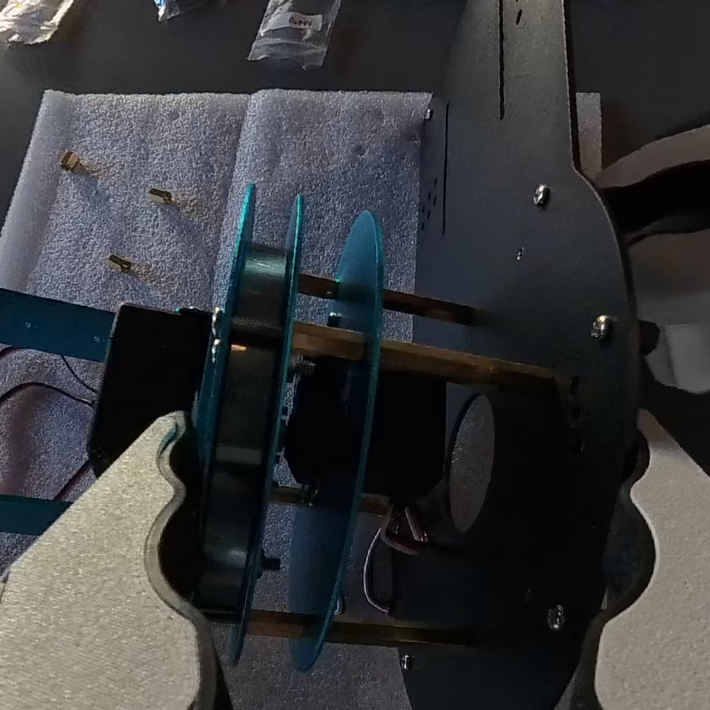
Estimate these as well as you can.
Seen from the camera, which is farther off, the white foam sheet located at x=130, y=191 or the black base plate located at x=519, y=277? the white foam sheet
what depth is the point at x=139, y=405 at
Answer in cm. about 16 cm
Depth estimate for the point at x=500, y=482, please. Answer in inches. about 6 in
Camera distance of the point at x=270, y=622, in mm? about 137 mm
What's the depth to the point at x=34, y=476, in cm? about 29 cm
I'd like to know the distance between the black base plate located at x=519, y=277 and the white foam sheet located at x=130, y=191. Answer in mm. about 240 mm
